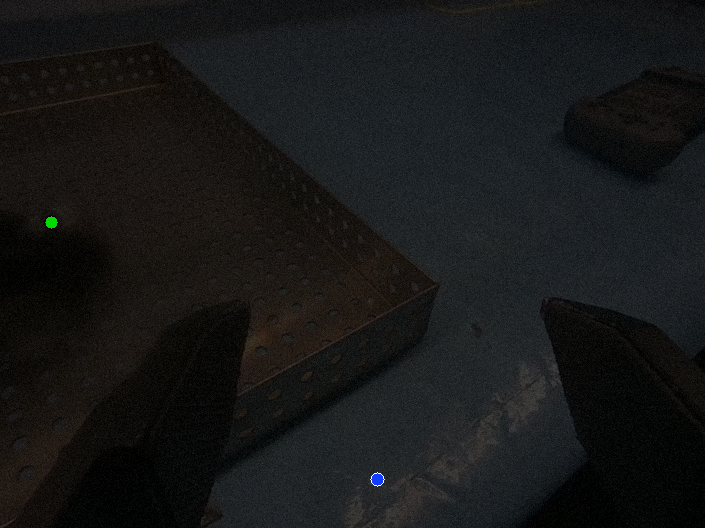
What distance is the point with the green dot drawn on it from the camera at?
around 213 mm
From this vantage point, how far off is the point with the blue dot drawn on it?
around 168 mm
